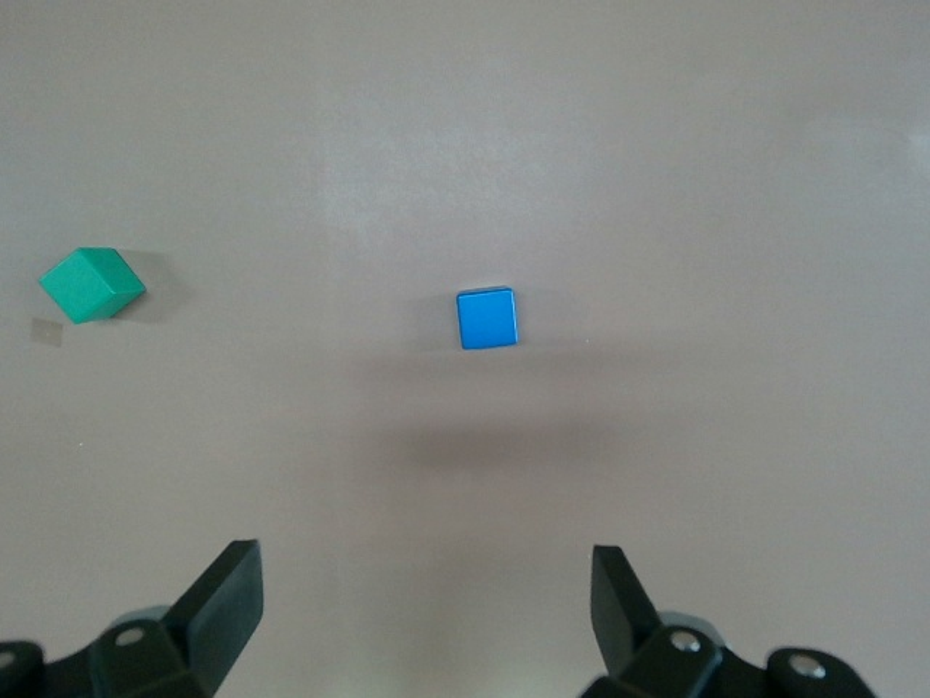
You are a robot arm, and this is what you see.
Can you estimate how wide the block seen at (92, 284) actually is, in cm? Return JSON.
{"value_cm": 6.7}
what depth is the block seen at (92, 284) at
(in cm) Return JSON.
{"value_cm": 48.5}
